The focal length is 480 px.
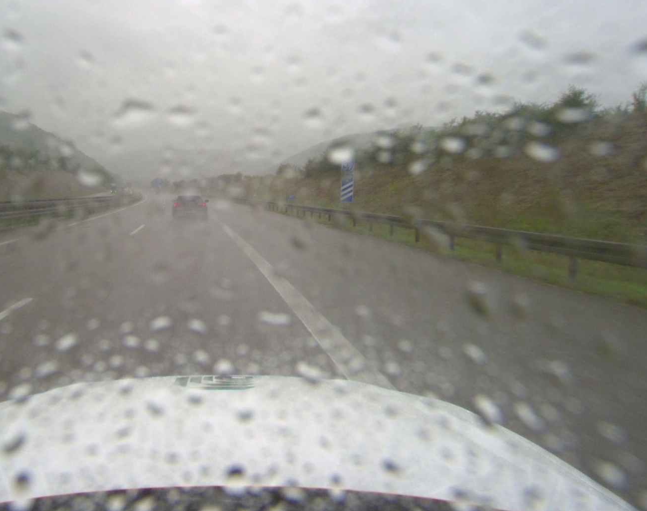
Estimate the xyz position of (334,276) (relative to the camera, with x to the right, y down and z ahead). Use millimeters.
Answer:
(251, 1007, 26035)

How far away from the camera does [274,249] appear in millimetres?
36468

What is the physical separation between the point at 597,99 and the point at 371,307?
13.1 m

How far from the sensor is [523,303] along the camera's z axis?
7.27m

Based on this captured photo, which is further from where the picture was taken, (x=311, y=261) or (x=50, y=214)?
(x=50, y=214)

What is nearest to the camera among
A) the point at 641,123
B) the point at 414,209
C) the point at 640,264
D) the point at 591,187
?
the point at 640,264

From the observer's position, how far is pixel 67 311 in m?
5.77

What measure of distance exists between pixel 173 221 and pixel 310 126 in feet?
28.7

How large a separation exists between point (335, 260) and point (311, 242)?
1522 millimetres

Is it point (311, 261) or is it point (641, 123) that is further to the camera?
point (311, 261)

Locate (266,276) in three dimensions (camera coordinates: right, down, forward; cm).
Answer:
(-111, 38, 895)

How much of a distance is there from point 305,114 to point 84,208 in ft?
71.9

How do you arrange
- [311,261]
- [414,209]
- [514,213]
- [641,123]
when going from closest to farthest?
1. [514,213]
2. [641,123]
3. [414,209]
4. [311,261]

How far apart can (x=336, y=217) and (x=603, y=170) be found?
11.6 meters

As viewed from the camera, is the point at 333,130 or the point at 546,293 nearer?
the point at 546,293

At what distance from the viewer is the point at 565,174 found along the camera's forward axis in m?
19.1

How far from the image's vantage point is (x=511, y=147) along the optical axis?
1046 inches

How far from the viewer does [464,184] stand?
24907mm

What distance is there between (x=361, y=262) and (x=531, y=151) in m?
9.04

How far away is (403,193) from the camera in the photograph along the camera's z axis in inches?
1162

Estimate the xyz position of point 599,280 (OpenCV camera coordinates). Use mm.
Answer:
(4606, 328, 10060)

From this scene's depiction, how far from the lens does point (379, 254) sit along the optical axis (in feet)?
85.4

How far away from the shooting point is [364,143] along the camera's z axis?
1003 inches
